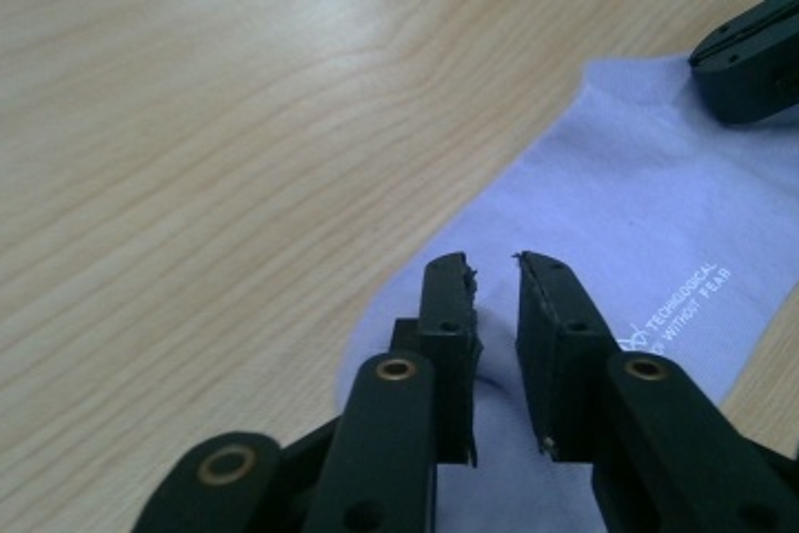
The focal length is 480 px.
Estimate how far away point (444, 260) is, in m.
0.099
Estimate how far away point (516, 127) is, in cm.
16.5
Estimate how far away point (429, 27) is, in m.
0.188
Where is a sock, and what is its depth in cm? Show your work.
Pixel: (691, 209)
Edge pixels: (504, 175), (731, 383)
Size in pixels = √((731 − 504)² + (383 − 175)²) = 308 px
Actual size ≈ 8.7 cm
Depth = focal length × actual size / size in pixels = 480 × 8.7 / 308 = 13.6 cm
